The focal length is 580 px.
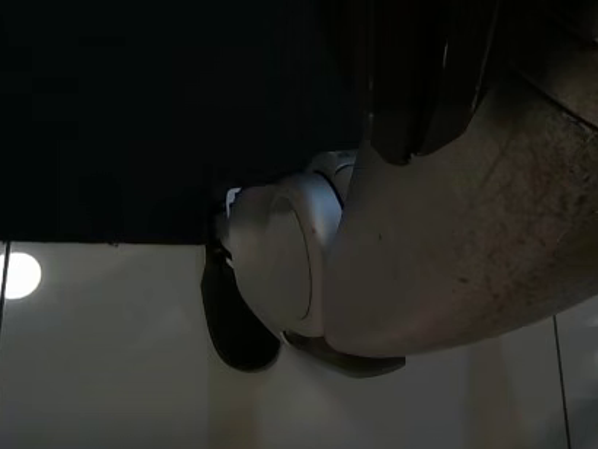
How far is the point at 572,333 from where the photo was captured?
64.8 cm

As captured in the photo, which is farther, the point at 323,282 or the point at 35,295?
the point at 35,295

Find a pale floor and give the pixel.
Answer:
[113, 443]

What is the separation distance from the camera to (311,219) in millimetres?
236

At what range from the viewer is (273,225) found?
272mm

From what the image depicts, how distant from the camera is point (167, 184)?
1.903 feet

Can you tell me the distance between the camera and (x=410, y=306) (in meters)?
0.167

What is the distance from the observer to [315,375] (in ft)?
1.863

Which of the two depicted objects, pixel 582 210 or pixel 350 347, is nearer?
pixel 582 210

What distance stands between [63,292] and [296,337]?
33.3 cm

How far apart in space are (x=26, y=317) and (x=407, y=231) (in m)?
0.469

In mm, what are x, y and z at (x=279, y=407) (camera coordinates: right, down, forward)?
(-18, 173, 554)

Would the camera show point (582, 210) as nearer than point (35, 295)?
Yes

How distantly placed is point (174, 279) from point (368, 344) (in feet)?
1.224

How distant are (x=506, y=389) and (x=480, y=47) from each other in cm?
60.8

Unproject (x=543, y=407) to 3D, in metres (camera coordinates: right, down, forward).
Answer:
(0.271, 0.204, 0.620)

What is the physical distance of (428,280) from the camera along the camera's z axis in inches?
5.96

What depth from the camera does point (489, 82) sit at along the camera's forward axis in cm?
8.7
